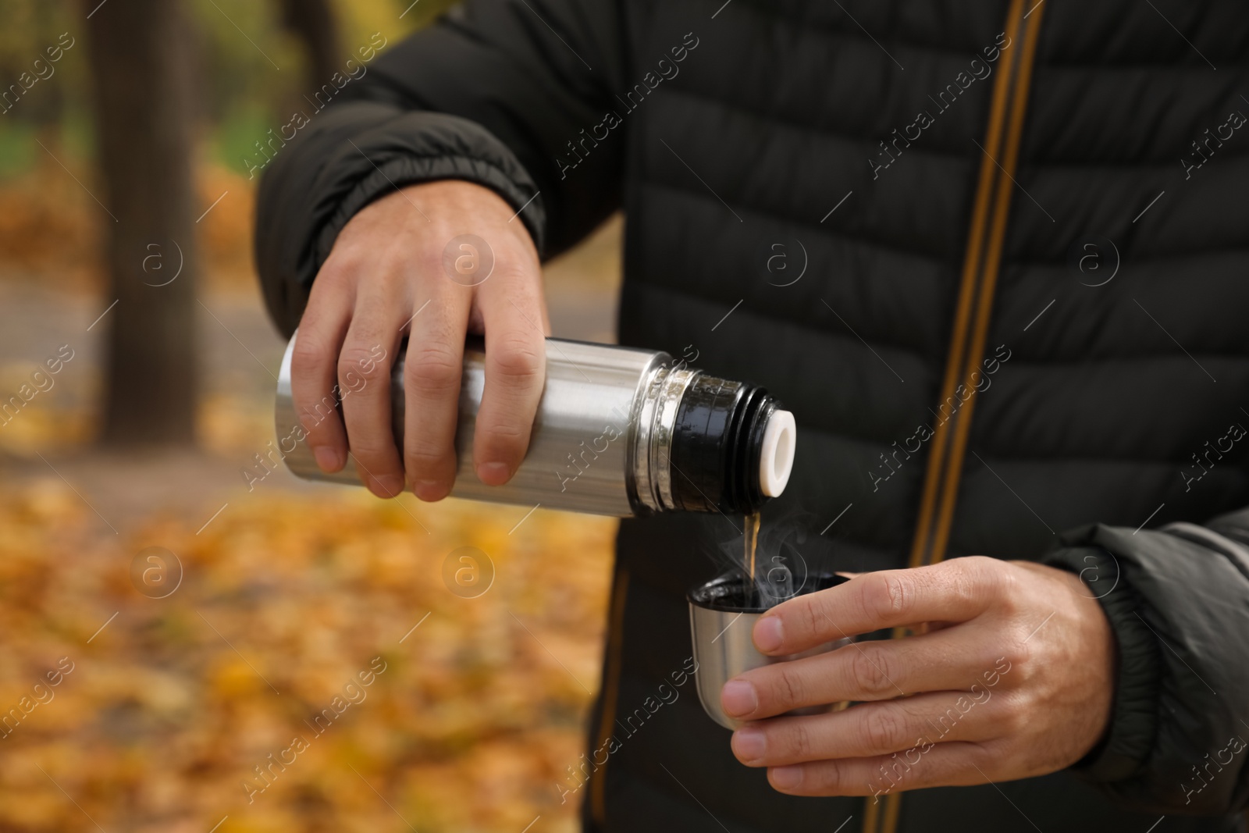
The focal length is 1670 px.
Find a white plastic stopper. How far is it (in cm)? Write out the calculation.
Pixel: (777, 452)
Endpoints: (771, 496), (784, 411)
Apparent size = sqrt((784 - 771)^2 + (496 - 411)^2) = 86 px
Real size ≈ 3.4 cm
Depth = focal length * real size / apparent size = 1670 * 3.4 / 86 = 66.0 cm
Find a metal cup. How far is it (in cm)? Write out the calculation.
Pixel: (734, 642)
Endpoints: (695, 676), (843, 576)
Apparent size = sqrt((843 - 695)^2 + (676 - 576)^2) = 179 px
Real size ≈ 7.2 cm
Depth = focal length * real size / apparent size = 1670 * 7.2 / 179 = 67.2 cm
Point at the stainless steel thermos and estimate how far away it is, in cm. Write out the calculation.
Pixel: (610, 435)
Endpoints: (276, 420), (793, 443)
Apparent size = sqrt((793 - 276)^2 + (443 - 420)^2) = 518 px
Real size ≈ 20.8 cm
Depth = focal length * real size / apparent size = 1670 * 20.8 / 518 = 67.1 cm
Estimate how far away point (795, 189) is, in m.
0.83
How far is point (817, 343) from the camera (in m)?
0.82
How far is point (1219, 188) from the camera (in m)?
0.77
